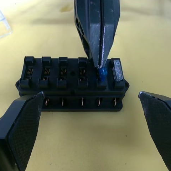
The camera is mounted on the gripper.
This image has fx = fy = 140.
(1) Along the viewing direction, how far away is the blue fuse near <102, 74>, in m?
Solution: Approximately 0.11 m.
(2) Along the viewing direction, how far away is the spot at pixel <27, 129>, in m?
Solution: Approximately 0.07 m.
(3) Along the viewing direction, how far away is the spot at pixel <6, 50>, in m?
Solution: Approximately 0.16 m.
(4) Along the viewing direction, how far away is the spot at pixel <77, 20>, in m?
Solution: Approximately 0.10 m.
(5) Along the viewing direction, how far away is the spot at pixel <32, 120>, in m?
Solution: Approximately 0.08 m.
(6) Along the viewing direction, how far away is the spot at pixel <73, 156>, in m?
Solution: Approximately 0.11 m.
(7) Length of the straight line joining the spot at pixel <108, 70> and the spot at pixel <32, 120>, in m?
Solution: Around 0.07 m, point to point.
